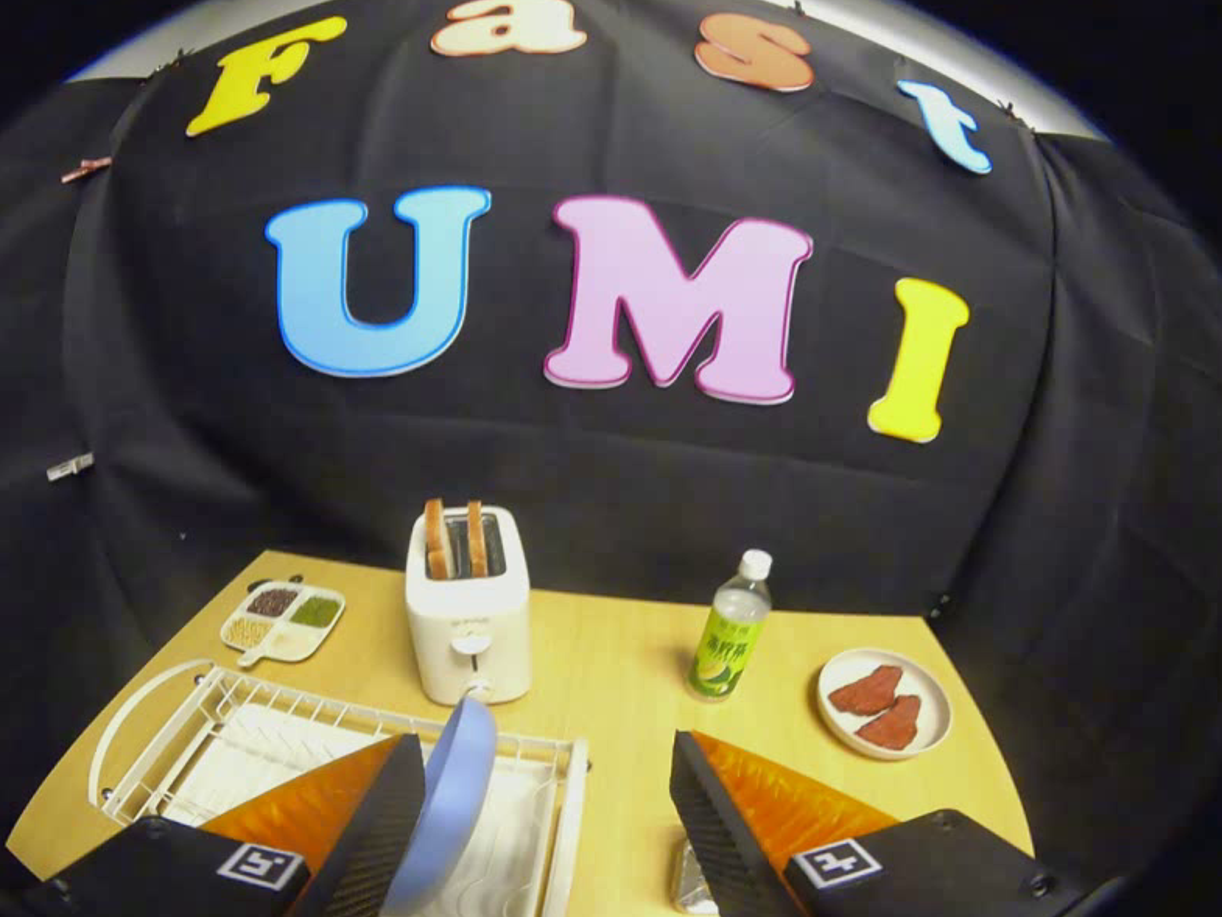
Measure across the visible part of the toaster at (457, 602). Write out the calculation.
Actual size ≈ 11.7 cm
Endpoints: (405, 604), (528, 601)
Size in pixels = sqrt((528 - 405)^2 + (604 - 601)^2) = 123 px
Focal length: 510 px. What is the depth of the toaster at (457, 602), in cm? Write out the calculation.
Depth = focal length * actual size / size in pixels = 510 * 11.7 / 123 = 48.5 cm
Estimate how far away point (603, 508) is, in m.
0.77
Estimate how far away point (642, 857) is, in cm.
36.8
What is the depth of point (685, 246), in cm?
56.0
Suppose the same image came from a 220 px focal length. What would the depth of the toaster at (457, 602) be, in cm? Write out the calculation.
Depth = focal length * actual size / size in pixels = 220 * 11.7 / 123 = 20.9 cm
